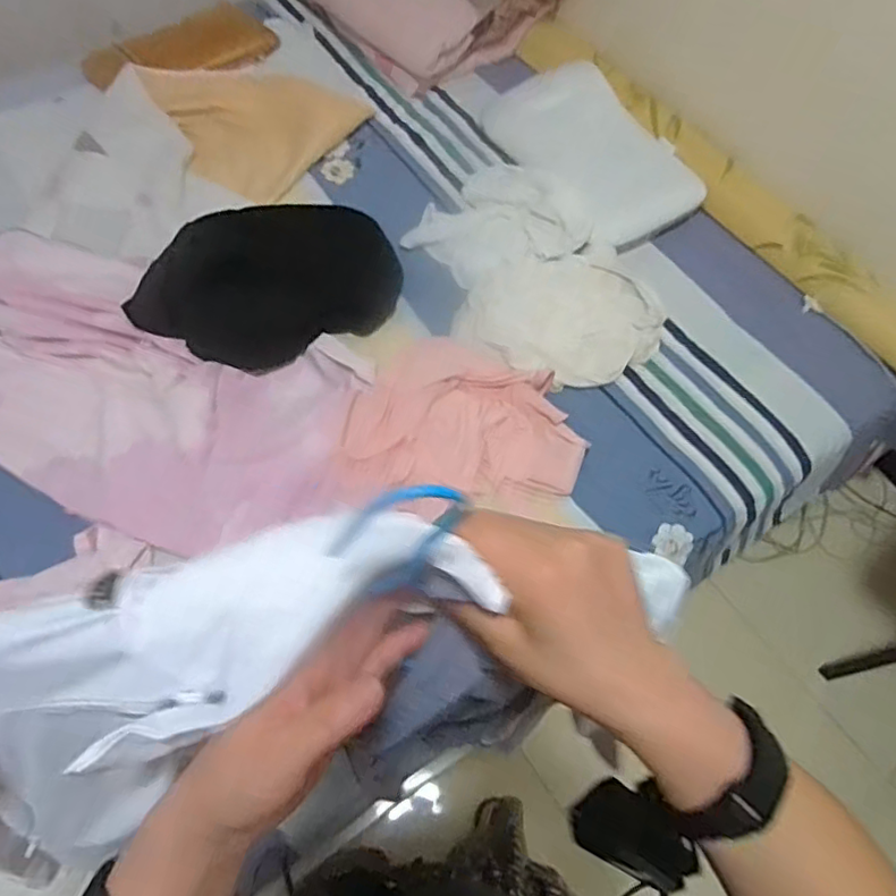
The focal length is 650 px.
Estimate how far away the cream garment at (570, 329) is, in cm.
121.0
